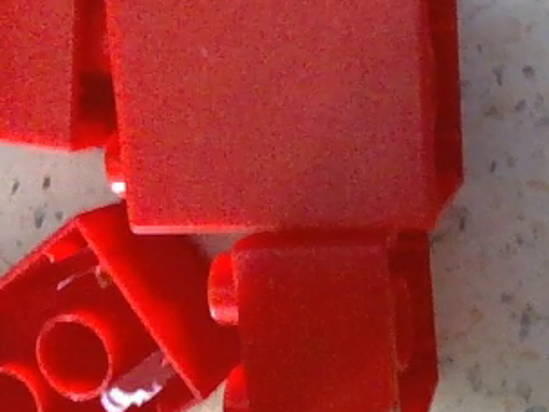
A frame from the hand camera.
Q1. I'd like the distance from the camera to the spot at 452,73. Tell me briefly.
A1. Roughly 96 millimetres from the viewpoint.

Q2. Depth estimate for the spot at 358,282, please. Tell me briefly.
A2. Estimated at 81 millimetres.

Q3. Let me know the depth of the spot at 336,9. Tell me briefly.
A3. Around 76 millimetres.

